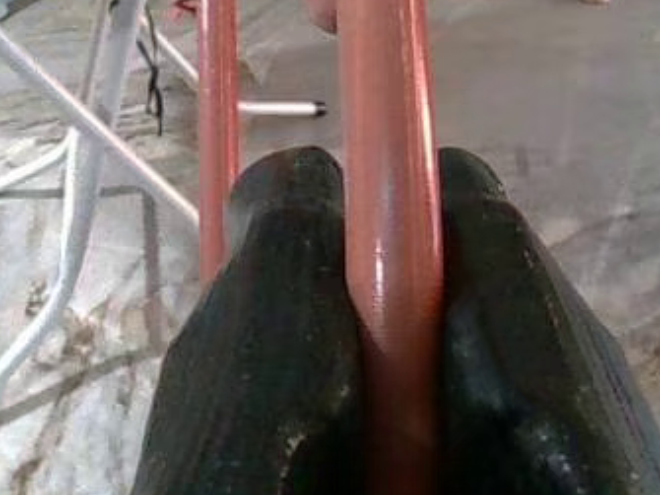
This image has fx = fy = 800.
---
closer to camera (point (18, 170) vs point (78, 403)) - Point (78, 403).
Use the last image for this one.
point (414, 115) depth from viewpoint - 0.068 meters.
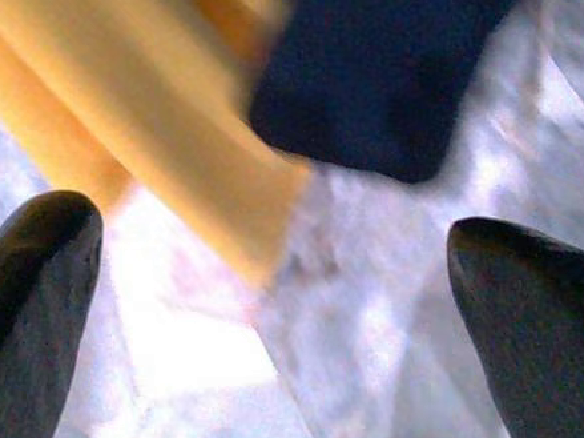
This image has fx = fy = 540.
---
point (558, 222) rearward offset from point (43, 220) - 0.642 meters.
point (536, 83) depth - 0.809 meters.
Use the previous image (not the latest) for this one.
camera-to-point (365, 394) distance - 0.065 meters.
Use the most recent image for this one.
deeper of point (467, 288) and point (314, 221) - Point (314, 221).
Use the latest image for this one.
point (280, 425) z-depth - 0.669 meters.
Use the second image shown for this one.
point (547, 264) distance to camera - 0.080 meters.
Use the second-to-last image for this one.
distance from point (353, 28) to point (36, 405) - 1.077 meters.
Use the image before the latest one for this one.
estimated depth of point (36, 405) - 1.054 meters.
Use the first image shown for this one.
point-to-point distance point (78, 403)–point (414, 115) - 1.053 meters.
